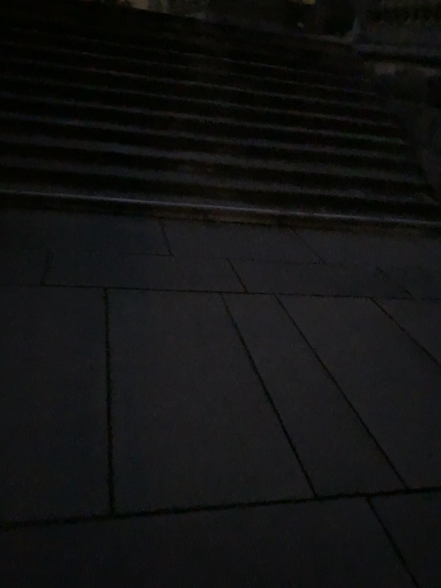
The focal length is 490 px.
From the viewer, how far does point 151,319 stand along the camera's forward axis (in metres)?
2.83

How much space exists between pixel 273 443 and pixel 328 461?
235 millimetres

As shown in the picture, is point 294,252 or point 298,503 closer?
point 298,503

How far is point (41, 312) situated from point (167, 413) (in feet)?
3.47

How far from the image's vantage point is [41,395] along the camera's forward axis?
2.10 meters

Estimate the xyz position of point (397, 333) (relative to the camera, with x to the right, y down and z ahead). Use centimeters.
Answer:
(116, 30, 316)

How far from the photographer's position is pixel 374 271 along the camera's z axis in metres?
4.17

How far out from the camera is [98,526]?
62.0 inches

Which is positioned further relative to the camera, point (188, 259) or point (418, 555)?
point (188, 259)

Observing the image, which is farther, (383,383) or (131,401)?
(383,383)

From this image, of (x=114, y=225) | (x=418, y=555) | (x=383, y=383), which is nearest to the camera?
(x=418, y=555)

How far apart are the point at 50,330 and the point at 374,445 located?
1695mm

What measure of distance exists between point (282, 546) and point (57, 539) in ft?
2.37

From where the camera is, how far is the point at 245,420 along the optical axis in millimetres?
2162

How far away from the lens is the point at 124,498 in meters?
1.68

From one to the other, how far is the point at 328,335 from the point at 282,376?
619 millimetres

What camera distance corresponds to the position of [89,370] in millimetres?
2309

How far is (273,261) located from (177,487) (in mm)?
2516

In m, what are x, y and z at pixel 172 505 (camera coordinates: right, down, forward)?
(-0.16, 0.75, 1.68)

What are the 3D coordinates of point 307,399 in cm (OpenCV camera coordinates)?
(43, 55, 237)

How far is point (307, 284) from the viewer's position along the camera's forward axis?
3.69m

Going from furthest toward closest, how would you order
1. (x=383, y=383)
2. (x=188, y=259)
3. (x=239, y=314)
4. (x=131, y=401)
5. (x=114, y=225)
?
(x=114, y=225) → (x=188, y=259) → (x=239, y=314) → (x=383, y=383) → (x=131, y=401)

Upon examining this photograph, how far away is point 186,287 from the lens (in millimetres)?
3309
